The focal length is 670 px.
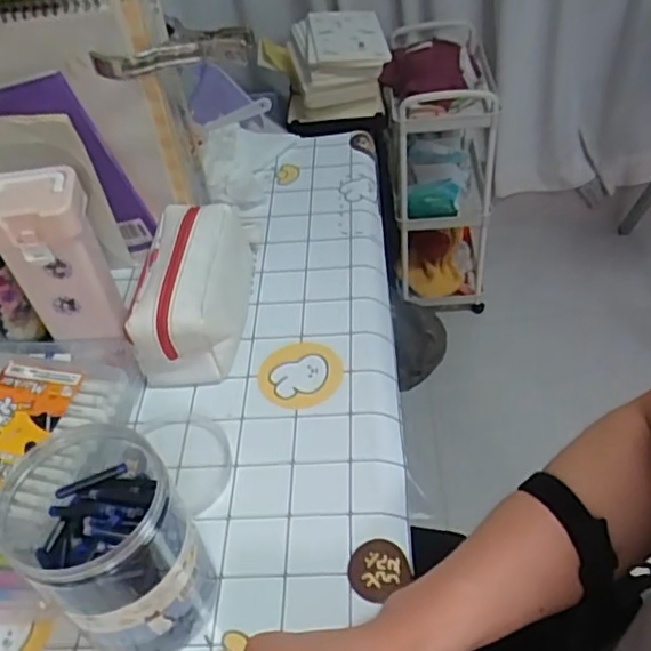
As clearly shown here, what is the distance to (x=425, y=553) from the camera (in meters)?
0.744

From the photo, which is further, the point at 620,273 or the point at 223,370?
the point at 620,273

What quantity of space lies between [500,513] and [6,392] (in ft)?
1.390

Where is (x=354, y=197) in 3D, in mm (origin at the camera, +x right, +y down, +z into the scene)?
(37, -160, 843)

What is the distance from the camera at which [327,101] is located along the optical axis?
54.70 inches

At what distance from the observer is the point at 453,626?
1.288 ft

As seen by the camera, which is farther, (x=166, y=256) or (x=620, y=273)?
(x=620, y=273)

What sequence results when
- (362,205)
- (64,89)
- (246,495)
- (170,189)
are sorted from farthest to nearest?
(362,205) → (170,189) → (64,89) → (246,495)

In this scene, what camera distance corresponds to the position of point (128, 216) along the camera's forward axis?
2.414ft

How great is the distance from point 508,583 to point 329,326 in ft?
1.120

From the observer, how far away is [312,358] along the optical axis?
65.8 centimetres

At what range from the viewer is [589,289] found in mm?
1907

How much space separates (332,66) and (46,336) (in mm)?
870

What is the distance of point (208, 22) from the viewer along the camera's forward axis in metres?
2.287

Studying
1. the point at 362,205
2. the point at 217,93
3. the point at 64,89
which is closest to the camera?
the point at 64,89

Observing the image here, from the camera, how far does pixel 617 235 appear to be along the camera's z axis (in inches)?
76.01

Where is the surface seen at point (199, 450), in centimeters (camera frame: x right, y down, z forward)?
(-11.1, 11.0, 59.0)

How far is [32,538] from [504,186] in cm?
172.1

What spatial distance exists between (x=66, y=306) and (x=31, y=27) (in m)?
0.243

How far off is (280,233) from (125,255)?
0.586 ft

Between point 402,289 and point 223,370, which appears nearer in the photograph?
point 223,370

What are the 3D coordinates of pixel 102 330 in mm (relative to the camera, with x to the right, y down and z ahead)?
(-221, 5, 672)

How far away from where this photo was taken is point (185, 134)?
2.410ft
